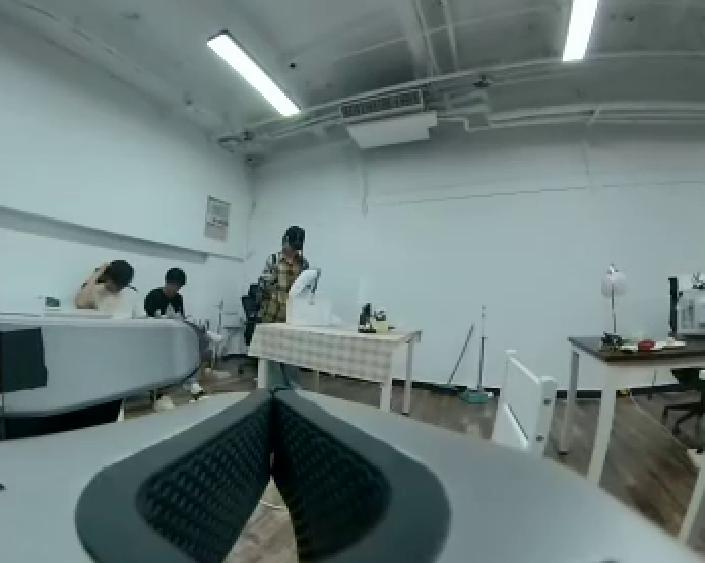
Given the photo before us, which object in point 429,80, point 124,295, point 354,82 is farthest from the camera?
point 354,82

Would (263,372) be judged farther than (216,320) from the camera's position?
No

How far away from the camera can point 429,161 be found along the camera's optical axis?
3.583 m

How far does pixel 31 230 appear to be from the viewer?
162.7cm

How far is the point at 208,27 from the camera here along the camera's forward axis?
2.015m

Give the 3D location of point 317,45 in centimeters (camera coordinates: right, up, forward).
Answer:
(-23.5, 235.3, 252.6)

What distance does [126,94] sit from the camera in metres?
2.215

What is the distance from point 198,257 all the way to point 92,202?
152.6cm

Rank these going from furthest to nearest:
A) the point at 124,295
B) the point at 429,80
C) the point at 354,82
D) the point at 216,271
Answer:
1. the point at 216,271
2. the point at 354,82
3. the point at 429,80
4. the point at 124,295

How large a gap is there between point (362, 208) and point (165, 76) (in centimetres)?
277.4

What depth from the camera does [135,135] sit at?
2404 millimetres

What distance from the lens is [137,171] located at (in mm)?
2505

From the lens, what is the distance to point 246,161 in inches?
163.63

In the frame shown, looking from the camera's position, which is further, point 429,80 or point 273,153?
point 273,153

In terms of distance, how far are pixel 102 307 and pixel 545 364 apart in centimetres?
414.5

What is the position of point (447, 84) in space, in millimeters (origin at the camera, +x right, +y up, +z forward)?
(1136, 2070, 2948)

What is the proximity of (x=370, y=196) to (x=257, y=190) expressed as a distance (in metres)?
1.811

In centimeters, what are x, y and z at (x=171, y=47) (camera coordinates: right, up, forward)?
(-170.1, 233.3, 212.8)

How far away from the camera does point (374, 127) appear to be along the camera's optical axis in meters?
3.162

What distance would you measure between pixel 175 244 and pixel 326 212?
6.476ft

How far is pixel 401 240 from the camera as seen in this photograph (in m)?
3.664

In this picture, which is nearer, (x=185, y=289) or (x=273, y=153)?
(x=185, y=289)

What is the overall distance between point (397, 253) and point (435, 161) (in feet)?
3.943
